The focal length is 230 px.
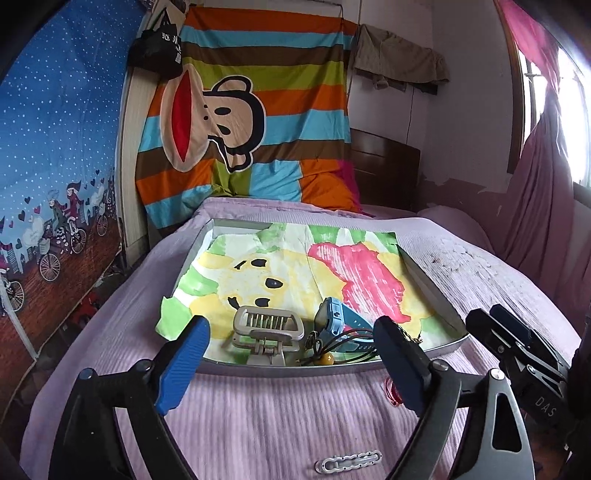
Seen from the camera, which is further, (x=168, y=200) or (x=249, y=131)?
(x=249, y=131)

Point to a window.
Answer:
(577, 123)

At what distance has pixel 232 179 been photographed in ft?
3.774

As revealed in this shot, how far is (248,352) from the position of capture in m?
0.191

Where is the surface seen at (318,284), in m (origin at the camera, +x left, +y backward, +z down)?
(-0.037, -0.309, 0.037)

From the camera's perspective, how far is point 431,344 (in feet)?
0.780

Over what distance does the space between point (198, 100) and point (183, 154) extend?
0.364m

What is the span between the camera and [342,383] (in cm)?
18.2

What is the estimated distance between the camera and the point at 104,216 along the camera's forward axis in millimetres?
724

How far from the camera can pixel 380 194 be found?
158.0cm

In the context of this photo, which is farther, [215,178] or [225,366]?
[215,178]

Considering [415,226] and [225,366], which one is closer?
[225,366]

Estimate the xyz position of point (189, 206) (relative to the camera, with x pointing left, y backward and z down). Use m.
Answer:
(0.525, -1.063, -0.263)

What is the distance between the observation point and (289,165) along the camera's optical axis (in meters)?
1.217

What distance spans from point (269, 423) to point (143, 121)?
139.8 cm

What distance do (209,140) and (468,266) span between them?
124.8 centimetres

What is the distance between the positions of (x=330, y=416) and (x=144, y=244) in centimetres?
143.8

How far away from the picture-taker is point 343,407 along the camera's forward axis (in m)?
0.159
